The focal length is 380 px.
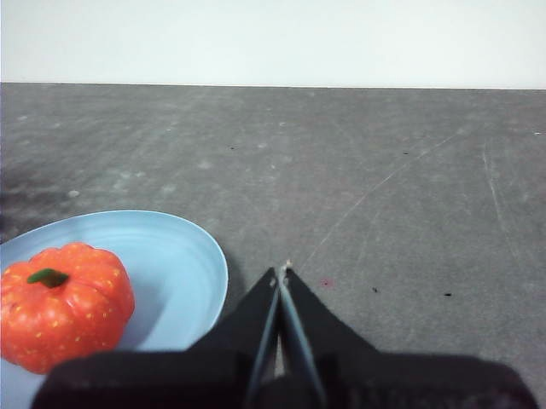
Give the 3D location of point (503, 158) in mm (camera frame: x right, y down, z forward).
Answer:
(271, -54, 468)

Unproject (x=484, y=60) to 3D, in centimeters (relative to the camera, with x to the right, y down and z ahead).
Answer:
(36.1, -25.3, 68.4)

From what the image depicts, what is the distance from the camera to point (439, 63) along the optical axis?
0.696 m

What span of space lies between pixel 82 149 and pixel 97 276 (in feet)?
1.124

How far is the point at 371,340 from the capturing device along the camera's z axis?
256 millimetres

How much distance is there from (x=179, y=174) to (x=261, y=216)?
13.5 cm

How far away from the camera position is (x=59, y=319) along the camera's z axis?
0.211 m

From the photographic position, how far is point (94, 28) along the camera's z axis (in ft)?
2.430

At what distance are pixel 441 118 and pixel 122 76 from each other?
61.2cm

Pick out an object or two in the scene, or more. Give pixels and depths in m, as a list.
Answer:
- pumpkin [64,302]: 0.217 m

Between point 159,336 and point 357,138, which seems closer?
point 159,336

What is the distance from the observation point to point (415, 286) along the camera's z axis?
29.5 centimetres

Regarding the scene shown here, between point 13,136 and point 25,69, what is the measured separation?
33.7cm

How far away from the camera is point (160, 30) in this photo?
728 mm

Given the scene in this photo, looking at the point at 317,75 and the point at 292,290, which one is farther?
the point at 317,75

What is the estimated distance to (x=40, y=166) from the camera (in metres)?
0.476

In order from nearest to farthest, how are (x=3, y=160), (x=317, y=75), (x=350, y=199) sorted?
(x=350, y=199)
(x=3, y=160)
(x=317, y=75)

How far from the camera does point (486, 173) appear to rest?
1.443 ft
